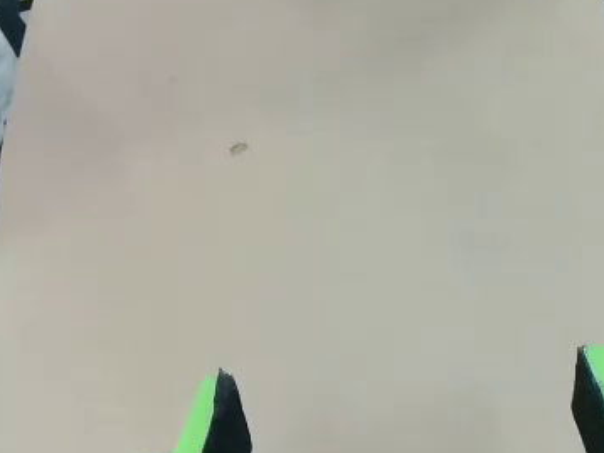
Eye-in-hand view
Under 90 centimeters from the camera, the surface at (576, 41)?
Yes
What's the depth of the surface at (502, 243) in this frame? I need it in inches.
18.0 inches
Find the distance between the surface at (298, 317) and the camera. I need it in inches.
18.2 inches
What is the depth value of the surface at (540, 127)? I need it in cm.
48.2 centimeters
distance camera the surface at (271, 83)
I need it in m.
0.525 meters
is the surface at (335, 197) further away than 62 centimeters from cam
No
